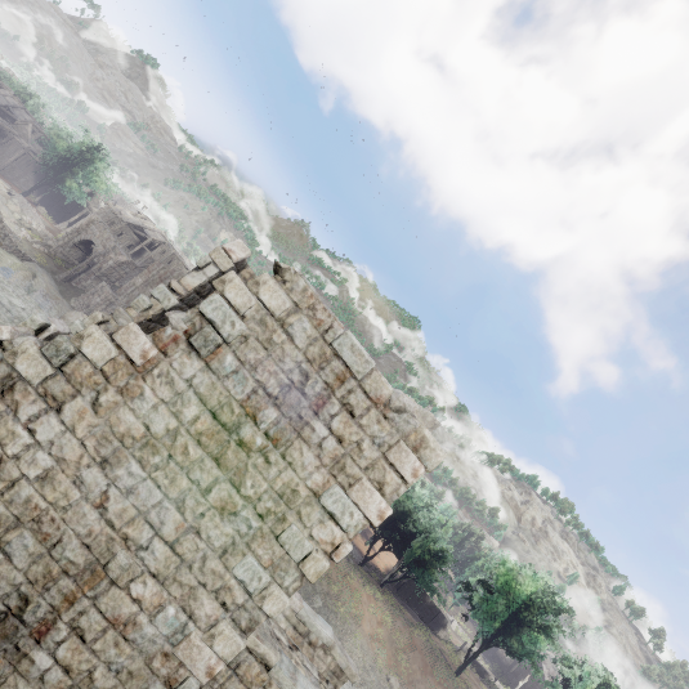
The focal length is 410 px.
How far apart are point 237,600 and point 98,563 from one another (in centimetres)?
209

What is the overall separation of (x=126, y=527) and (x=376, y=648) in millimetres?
37062

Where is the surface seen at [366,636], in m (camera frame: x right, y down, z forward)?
(1.72, 24.15, 34.41)

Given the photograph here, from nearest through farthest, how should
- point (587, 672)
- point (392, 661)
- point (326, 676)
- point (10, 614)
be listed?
point (10, 614)
point (326, 676)
point (392, 661)
point (587, 672)

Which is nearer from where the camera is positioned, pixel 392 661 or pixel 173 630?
pixel 173 630

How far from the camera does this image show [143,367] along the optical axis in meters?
6.11

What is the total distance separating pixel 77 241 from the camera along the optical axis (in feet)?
153

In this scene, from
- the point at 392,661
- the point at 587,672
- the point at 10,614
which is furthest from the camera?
the point at 587,672

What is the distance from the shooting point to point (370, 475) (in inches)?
265

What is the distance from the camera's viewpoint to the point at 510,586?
38664 mm

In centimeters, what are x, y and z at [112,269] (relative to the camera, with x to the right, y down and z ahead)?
(-2622, -839, 4574)

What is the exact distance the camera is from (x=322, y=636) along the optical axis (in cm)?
1073

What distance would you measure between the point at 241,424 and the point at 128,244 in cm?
6200

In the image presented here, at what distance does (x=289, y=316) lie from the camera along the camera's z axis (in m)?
6.56

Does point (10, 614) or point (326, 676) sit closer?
point (10, 614)

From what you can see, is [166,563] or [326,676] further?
[326,676]

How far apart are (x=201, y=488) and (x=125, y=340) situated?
2.49 metres

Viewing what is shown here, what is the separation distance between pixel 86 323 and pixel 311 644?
9.57 meters

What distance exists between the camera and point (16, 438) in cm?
576

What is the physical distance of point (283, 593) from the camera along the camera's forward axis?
6404mm

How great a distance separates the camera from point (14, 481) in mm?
5739

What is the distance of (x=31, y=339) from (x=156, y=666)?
5.11 metres

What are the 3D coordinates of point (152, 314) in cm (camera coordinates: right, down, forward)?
(-451, -69, 954)
